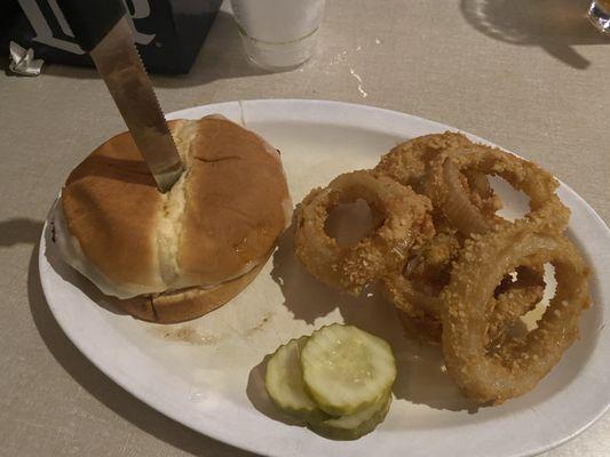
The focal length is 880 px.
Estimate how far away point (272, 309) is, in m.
0.452
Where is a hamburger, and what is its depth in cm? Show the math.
Position in the image: (174, 223)
Edges: (62, 255), (286, 186)
Size in the image = √((286 − 62)² + (255 − 186)²) = 234 px
True size ≈ 11.5 cm
Distance = focal length × true size / size in the image = 880 × 11.5 / 234 = 43.2 cm
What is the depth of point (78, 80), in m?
0.587
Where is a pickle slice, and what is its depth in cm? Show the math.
Position in the image: (347, 369)
Edges: (300, 357), (393, 383)
Size in the image = √((393 − 300)² + (383 − 357)²) = 97 px
True size ≈ 4.4 cm
Distance = focal length × true size / size in the image = 880 × 4.4 / 97 = 39.9 cm
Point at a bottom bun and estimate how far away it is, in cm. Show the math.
Position in the image: (184, 301)
Edges: (115, 306), (266, 262)
Size in the image = √((266 − 115)² + (306 − 262)²) = 157 px
True size ≈ 7.8 cm
Distance = focal length × true size / size in the image = 880 × 7.8 / 157 = 43.7 cm
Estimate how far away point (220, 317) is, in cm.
44.8
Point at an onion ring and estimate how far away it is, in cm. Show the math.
Position in the image: (475, 312)
Edges: (475, 399), (539, 227)
Size in the image = √((539 − 475)² + (399 − 227)²) = 184 px
True size ≈ 8.5 cm
Distance = focal length × true size / size in the image = 880 × 8.5 / 184 = 40.7 cm
